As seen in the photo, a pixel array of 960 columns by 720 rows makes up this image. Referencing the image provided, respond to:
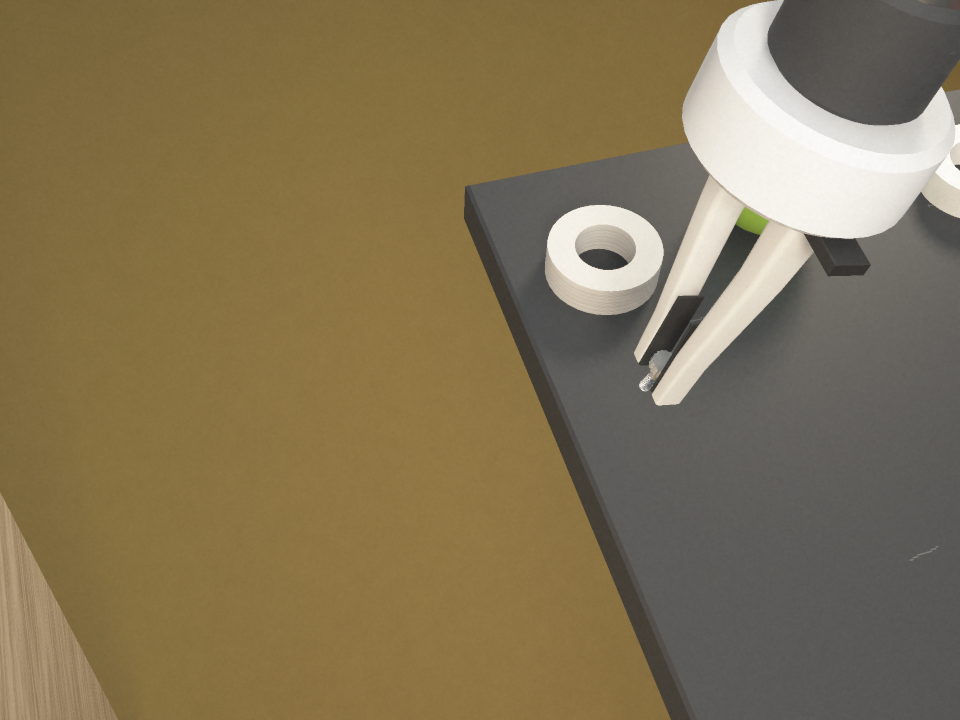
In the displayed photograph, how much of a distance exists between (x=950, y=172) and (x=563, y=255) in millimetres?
228

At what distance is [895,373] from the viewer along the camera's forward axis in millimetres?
630

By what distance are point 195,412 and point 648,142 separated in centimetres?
81.6

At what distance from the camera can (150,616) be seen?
142.7 centimetres

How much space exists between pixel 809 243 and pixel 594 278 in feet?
0.758

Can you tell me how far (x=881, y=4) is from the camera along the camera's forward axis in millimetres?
354

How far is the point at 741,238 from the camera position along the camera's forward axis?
68.2 centimetres

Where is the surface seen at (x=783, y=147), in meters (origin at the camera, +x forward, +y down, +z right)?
(0.380, -0.065, 0.092)

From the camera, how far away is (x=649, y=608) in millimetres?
546

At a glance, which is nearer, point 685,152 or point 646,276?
point 646,276

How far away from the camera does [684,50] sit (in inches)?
81.57

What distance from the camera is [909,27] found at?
1.168ft

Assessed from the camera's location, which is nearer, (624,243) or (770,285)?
(770,285)

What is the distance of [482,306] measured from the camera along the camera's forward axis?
1.723 metres

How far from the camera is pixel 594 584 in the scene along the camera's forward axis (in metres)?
1.472

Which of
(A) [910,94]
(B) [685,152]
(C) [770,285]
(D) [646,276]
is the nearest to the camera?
(A) [910,94]

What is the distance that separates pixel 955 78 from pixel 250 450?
130.9cm

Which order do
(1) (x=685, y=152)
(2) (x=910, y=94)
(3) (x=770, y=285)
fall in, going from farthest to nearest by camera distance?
(1) (x=685, y=152), (3) (x=770, y=285), (2) (x=910, y=94)

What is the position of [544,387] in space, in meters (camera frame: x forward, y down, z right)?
(0.630, 0.014, 0.033)

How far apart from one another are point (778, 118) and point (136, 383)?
1.360m

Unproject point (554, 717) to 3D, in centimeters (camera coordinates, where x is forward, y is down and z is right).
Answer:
(137.2, 39.3, 8.2)

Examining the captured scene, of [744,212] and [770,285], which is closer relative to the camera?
[770,285]

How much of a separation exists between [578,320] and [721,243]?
172mm
